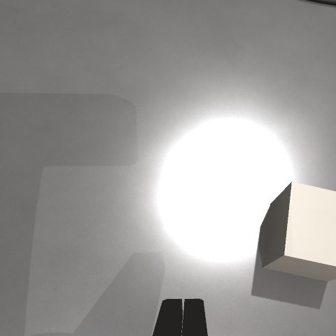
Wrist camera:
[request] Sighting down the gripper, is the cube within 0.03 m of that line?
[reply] No.
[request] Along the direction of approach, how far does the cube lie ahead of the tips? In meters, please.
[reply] 0.061 m along the approach axis.
